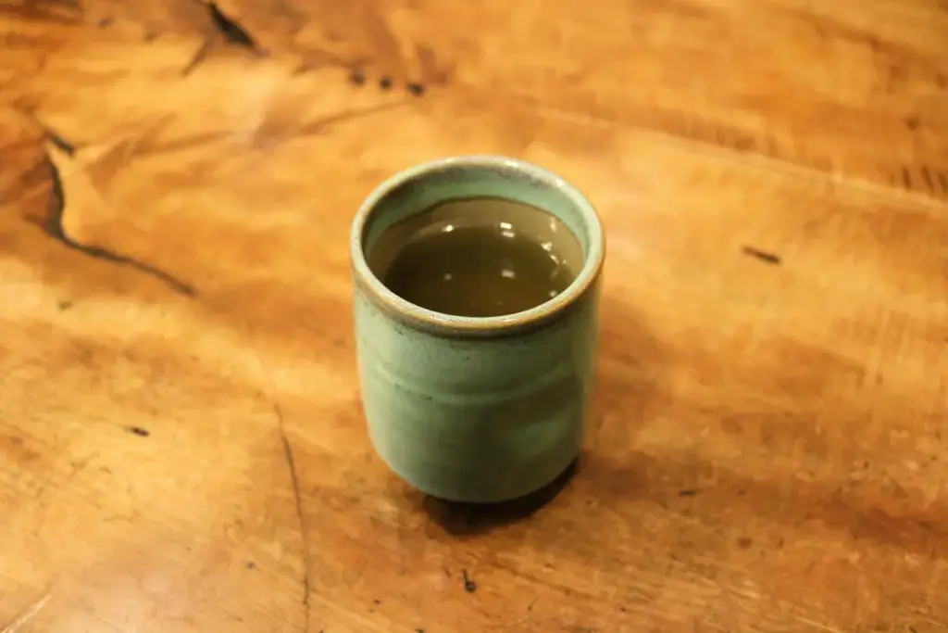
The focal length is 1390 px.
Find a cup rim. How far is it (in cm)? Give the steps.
Position in the image: (479, 322)
Opposite edges: (350, 253), (604, 249)
Size in the image = √((604 − 350)² + (253 − 249)²) = 254 px
Actual size ≈ 7.2 cm
Depth = focal length × actual size / size in the image = 1390 × 7.2 / 254 = 39.4 cm
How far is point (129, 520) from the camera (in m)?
0.440
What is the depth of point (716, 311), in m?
0.506
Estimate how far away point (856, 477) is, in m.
0.450
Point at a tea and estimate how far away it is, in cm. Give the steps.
Position in the image: (480, 258)
Opposite edges: (388, 263), (581, 253)
Size in the image = √((581 − 388)² + (263 − 253)²) = 193 px
Actual size ≈ 6.2 cm
Depth = focal length × actual size / size in the image = 1390 × 6.2 / 193 = 44.7 cm
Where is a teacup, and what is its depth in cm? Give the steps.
Position in the image: (475, 363)
Opposite edges: (472, 156), (480, 500)
Size in the image = √((480 − 472)² + (500 − 156)²) = 344 px
Actual size ≈ 10.1 cm
Depth = focal length × actual size / size in the image = 1390 × 10.1 / 344 = 40.8 cm
